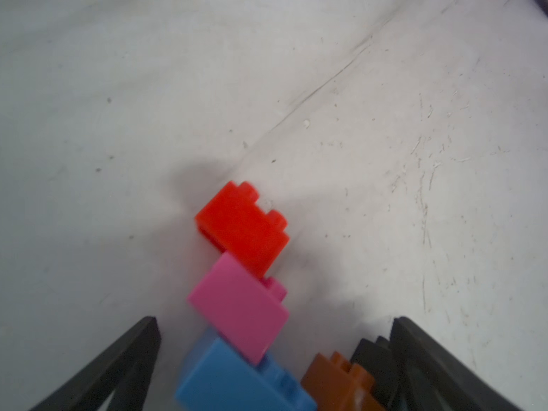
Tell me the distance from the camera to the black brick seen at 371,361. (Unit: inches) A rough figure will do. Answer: about 4 inches
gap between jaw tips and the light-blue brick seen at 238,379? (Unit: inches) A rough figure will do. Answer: about 1 inch
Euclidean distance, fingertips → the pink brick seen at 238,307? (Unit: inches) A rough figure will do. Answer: about 1 inch
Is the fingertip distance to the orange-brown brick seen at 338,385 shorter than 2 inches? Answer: yes
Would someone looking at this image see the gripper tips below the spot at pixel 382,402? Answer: no
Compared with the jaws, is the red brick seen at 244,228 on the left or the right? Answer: left
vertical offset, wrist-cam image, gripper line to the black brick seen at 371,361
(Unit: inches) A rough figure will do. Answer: down: 1 inch
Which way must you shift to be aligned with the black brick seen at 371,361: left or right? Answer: right
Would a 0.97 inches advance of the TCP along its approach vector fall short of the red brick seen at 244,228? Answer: no
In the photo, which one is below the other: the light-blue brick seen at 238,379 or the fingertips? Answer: the light-blue brick seen at 238,379
